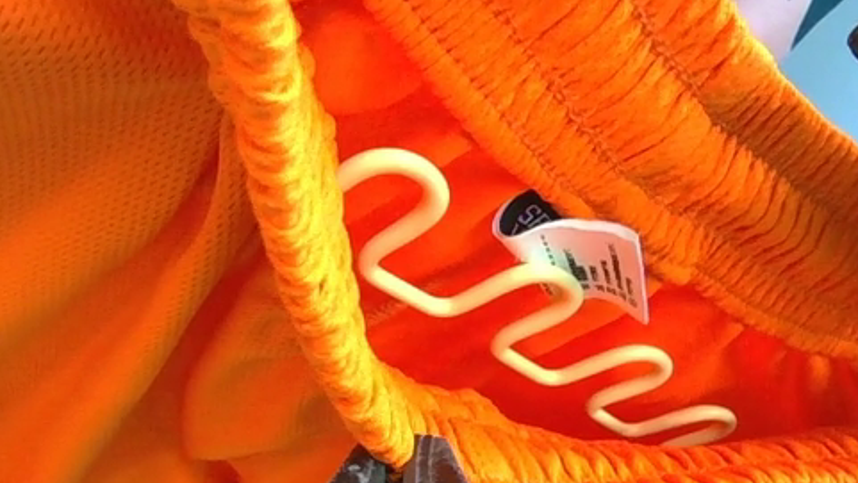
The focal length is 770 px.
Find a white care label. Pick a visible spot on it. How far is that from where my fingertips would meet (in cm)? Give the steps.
Where the fingertips would meet: pixel (404, 453), depth ≈ 14.9 cm
White care label: pixel (589, 248), depth ≈ 16.6 cm
Ahead = object depth - fingertip depth = 16.6 - 14.9 = 1.7 cm
Right of the fingertips ≈ 3.9 cm
Down from the fingertips ≈ -4.2 cm
Total distance = sqrt(ahead^2 + right^2 + down^2) = sqrt(1.7^2 + 3.9^2 + (-4.2)^2) = 6.0 cm
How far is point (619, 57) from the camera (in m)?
0.14
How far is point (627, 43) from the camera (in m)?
0.14
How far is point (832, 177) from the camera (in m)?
0.17
